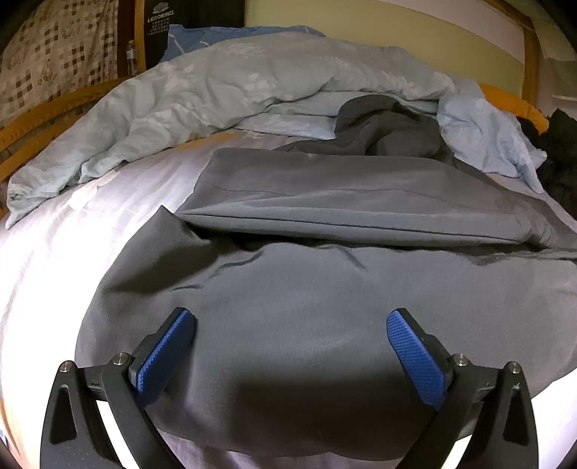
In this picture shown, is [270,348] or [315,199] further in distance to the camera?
[315,199]

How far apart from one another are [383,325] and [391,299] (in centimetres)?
1.6

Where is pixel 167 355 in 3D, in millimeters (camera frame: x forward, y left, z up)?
(74, 49, -48)

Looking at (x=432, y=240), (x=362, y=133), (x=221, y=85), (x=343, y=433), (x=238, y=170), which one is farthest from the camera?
(x=221, y=85)

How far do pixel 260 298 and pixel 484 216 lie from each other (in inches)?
7.19

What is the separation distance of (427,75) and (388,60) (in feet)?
0.459

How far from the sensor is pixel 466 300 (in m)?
0.101

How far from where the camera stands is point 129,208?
0.745 feet

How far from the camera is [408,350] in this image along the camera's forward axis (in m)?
0.078

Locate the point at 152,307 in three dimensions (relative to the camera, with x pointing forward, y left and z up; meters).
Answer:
(0.103, 0.072, -0.038)

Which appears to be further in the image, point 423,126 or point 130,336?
point 423,126

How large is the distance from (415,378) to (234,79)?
598mm

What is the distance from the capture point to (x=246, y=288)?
11.7cm

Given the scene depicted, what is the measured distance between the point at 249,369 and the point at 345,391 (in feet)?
0.137

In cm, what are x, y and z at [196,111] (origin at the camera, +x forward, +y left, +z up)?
(43.1, 20.5, 27.7)

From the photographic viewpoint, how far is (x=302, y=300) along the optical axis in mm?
111

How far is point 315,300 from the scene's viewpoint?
0.110m

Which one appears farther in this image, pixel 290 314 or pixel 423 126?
pixel 423 126

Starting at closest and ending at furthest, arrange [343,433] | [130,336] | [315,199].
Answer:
[343,433] → [130,336] → [315,199]

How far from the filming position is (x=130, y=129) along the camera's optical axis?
0.416 meters

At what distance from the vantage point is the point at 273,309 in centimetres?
10.8

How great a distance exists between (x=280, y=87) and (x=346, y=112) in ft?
0.551

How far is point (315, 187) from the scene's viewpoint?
0.728 ft
